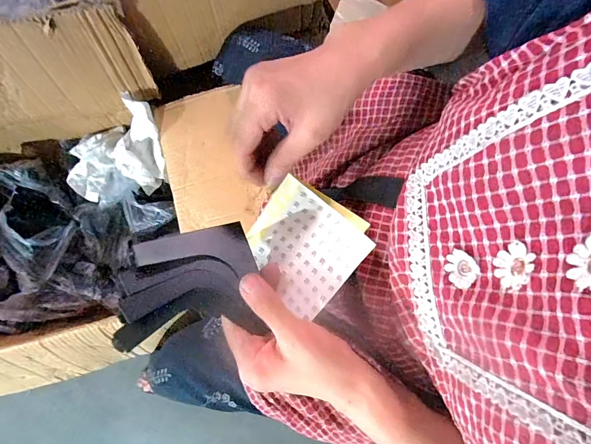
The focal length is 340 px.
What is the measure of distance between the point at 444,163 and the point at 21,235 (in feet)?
2.49

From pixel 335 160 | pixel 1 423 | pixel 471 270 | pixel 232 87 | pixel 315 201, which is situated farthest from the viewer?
pixel 1 423

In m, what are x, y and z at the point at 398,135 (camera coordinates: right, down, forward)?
(0.115, -0.096, 0.382)

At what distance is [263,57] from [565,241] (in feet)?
1.58

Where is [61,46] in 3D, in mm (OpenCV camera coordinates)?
(-331, -249, 486)

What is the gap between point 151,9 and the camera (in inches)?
20.13

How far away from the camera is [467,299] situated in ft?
0.75

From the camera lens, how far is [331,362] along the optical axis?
0.861ft

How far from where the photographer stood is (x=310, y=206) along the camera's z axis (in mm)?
341

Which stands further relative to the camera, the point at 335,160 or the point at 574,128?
the point at 335,160

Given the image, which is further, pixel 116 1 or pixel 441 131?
pixel 116 1

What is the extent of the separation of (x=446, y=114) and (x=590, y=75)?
10.2cm

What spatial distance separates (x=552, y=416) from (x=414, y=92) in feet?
1.10

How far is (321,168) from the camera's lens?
42.1cm

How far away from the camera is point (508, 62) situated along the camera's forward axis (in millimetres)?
223

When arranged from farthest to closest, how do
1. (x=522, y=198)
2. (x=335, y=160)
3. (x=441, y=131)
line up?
(x=335, y=160) > (x=441, y=131) > (x=522, y=198)

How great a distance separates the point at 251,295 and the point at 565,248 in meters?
0.21

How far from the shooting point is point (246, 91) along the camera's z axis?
25.1cm

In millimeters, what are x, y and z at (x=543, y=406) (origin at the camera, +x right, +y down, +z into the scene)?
(128, 95, 177)

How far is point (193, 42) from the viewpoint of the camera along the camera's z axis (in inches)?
23.24

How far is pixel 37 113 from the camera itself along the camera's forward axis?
58.9 centimetres

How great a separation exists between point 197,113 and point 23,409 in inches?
37.99
